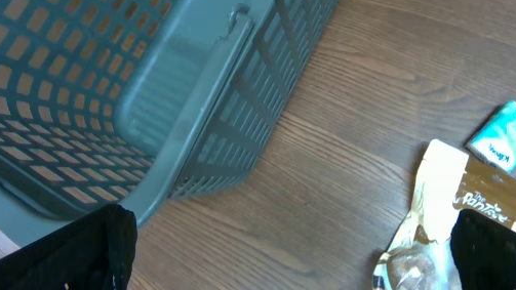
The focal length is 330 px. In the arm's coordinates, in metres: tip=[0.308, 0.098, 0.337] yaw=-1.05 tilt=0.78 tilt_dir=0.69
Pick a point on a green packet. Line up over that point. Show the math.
Green packet: pixel (513, 131)
Where the gripper would land: (333, 215)
Gap right in the picture ≈ 0.210 m
Gap up in the picture ≈ 0.092 m
Picture right, in the arm's axes = (cos(yaw), sin(yaw)) = (cos(-1.05), sin(-1.05)) = (0.498, -0.867)
Picture up, in the arm's axes = (-sin(yaw), cos(yaw)) = (0.867, 0.498)
Move = gap right * picture right + gap up * picture up = 0.210 * (0.498, -0.867) + 0.092 * (0.867, 0.498) = (0.184, -0.136) m
Goal = tip + move = (0.308, 0.098) + (0.184, -0.136) = (0.492, -0.038) m
Length of the move = sqrt(0.184^2 + (-0.136)^2) = 0.229 m
Lined up before moving (within 0.02 m)? 0.229 >= 0.02, so no
